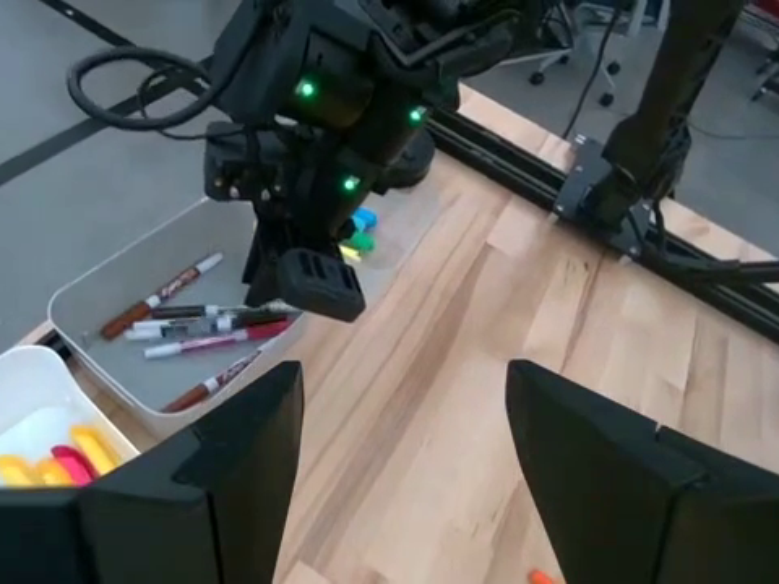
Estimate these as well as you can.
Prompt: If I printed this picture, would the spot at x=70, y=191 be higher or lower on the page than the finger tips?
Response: The spot at x=70, y=191 is higher in the picture.

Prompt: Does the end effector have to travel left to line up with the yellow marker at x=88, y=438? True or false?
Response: true

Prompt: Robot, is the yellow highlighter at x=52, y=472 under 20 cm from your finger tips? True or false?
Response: false

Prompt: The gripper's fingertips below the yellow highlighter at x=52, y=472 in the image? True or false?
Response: False.

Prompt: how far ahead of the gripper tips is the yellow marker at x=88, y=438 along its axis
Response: 23.6 cm in the pointing direction.

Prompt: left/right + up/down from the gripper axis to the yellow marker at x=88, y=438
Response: Move the gripper 21.6 cm to the left and 17.9 cm down.

